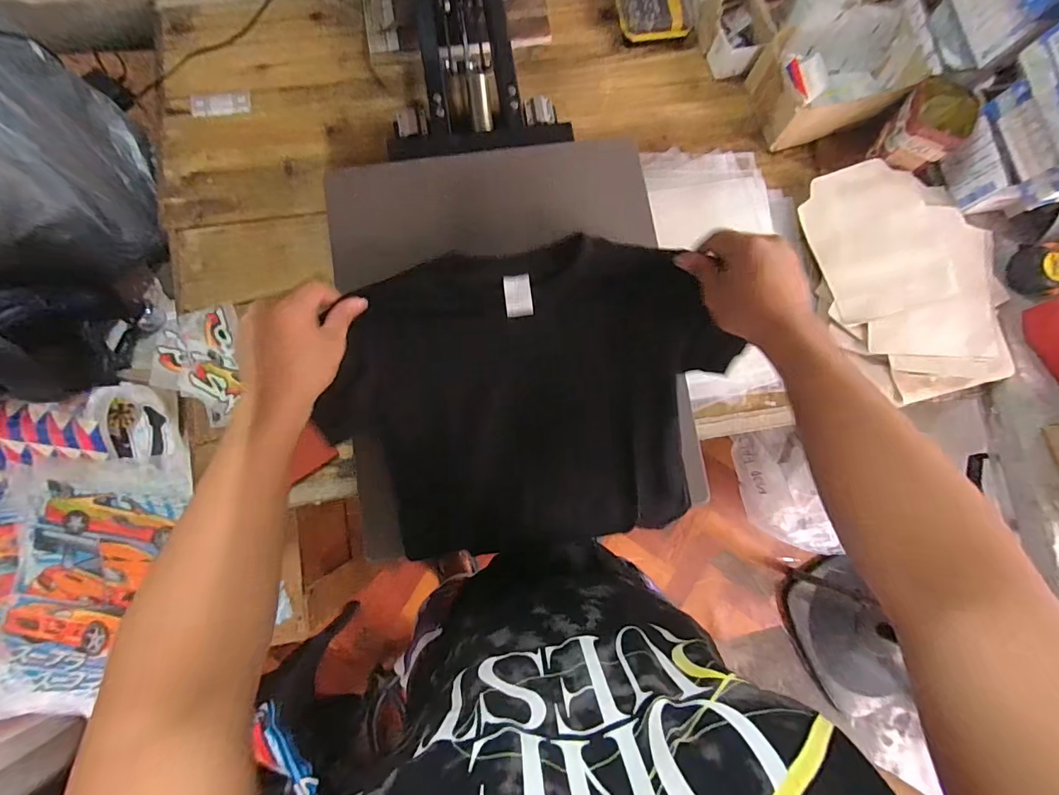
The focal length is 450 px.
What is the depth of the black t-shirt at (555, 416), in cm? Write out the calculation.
Edges: (345, 346), (745, 346)
Real size: about 41.1 cm
Size in pixels = 745 - 345 = 400 px
Distance from the camera = focal length * real size / size in pixels = 450 * 41.1 / 400 = 46.2 cm
